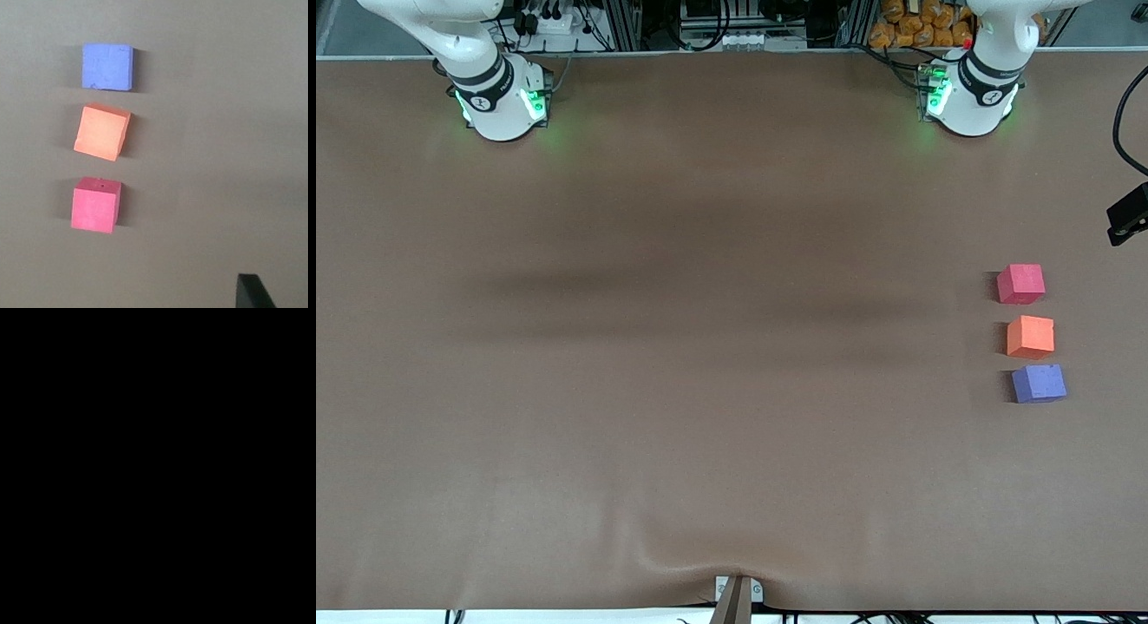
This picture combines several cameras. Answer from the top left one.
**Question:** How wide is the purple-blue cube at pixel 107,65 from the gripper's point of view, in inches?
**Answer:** 2.7 in.

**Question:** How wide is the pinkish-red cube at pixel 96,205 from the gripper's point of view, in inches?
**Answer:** 2.7 in.

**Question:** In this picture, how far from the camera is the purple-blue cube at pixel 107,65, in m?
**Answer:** 0.546 m.

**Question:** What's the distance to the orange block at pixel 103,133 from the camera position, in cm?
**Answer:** 56.4 cm.

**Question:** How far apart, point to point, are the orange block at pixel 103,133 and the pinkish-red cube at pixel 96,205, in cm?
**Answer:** 10.3 cm.

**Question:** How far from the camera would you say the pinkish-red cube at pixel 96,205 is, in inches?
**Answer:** 22.8 in.

